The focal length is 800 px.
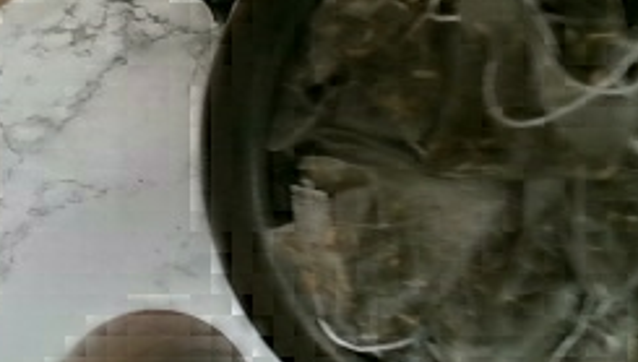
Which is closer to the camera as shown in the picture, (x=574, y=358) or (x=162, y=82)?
(x=574, y=358)

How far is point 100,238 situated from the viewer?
0.337 m

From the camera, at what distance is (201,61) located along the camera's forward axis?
33.3 centimetres

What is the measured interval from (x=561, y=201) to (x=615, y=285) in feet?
0.087

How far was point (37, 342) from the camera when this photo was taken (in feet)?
1.114

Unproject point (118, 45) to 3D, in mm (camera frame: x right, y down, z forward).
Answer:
(-84, -57, 331)

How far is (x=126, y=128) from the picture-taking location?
334 millimetres

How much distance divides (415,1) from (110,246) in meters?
0.197

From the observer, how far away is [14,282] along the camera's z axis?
337mm

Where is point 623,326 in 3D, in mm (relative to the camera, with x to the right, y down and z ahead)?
(77, 37, 211)

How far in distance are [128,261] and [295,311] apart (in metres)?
0.160

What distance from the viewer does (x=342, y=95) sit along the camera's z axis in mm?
203

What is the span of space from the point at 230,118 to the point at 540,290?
89mm

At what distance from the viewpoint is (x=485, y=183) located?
0.196 m

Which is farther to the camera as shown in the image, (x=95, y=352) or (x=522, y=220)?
(x=95, y=352)

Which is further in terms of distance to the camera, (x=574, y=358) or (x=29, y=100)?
(x=29, y=100)

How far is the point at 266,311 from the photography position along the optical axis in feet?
0.656

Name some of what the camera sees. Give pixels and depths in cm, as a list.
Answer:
- tea bags [516, 209]: 20.1 cm
